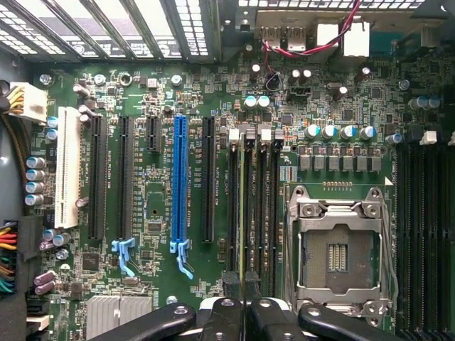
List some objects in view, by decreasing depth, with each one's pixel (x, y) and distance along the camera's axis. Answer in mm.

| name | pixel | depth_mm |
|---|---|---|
| black memory slot | [274, 177] | 209 |
| black memory slot | [261, 180] | 209 |
| black memory slot | [248, 167] | 208 |
| black memory slot | [232, 264] | 208 |
| black memory slot | [445, 164] | 207 |
| black memory slot | [430, 218] | 205 |
| black expansion slot | [153, 123] | 205 |
| black memory slot | [403, 197] | 205 |
| black memory slot | [208, 151] | 204 |
| black memory slot | [126, 124] | 204 |
| green computer motherboard | [325, 131] | 204 |
| black memory slot | [417, 298] | 204 |
| black memory slot | [98, 132] | 204 |
| white expansion slot | [68, 141] | 200 |
| white power connector | [35, 99] | 200 |
| blue expansion slot | [179, 244] | 198 |

